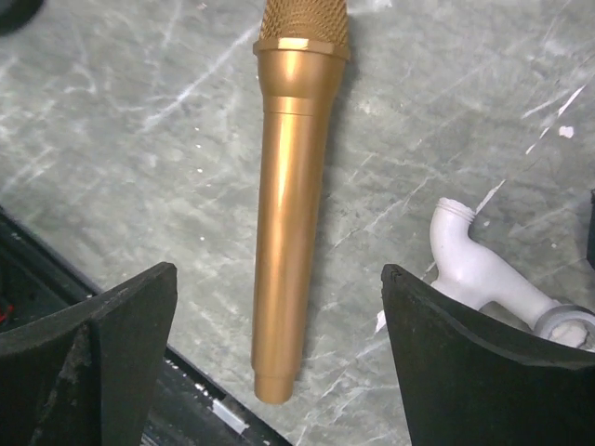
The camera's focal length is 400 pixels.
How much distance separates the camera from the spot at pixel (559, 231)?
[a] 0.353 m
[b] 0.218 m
b

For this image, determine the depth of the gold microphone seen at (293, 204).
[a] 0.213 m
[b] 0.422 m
a

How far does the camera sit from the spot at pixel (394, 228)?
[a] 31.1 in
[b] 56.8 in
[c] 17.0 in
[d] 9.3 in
d

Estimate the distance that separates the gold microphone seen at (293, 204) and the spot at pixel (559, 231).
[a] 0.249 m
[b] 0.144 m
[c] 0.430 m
b

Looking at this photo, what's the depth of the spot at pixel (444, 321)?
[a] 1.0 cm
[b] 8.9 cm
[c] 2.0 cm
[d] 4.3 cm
b

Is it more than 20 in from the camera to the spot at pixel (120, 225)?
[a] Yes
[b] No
b

